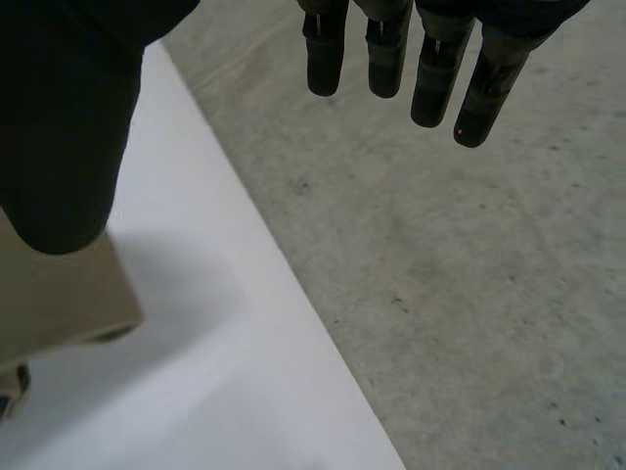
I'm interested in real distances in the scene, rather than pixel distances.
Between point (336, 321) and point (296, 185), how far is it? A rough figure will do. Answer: 8 inches
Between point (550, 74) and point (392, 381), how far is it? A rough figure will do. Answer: 17 inches
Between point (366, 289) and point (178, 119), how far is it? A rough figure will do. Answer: 13 inches
